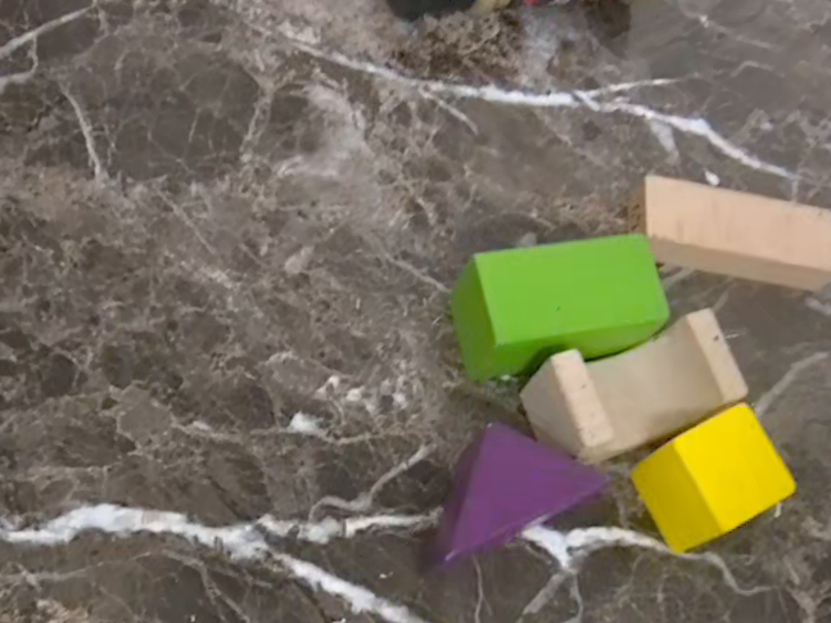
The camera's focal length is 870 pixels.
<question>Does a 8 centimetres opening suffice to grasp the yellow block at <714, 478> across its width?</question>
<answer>yes</answer>
